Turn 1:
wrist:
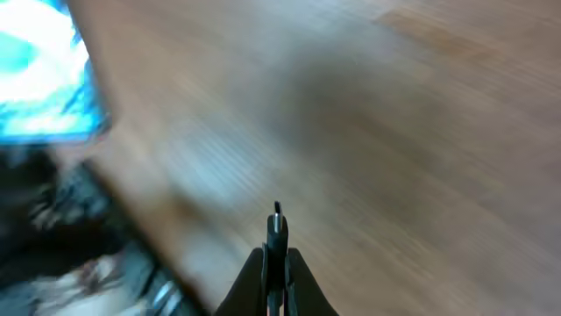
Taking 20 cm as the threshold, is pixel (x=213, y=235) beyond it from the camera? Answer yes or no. Yes.
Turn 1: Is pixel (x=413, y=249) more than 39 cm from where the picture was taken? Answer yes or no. No.
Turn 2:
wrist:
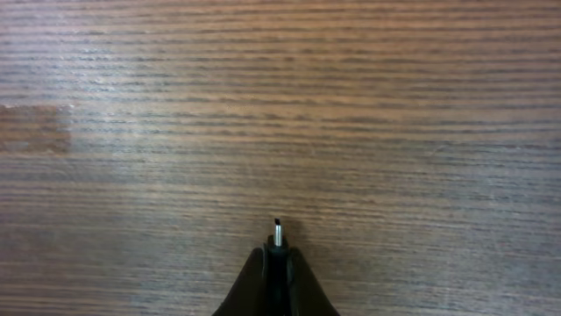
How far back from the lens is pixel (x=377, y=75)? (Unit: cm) 9.4 cm.
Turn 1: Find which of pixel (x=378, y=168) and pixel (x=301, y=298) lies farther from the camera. Pixel (x=378, y=168).
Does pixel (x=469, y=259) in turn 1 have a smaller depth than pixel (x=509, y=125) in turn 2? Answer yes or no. No.
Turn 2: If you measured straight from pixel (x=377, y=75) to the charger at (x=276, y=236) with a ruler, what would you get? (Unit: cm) 6.3 cm.
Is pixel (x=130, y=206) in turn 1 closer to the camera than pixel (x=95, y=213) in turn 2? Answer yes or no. No.
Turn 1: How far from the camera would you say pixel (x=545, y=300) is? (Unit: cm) 18.0 cm.
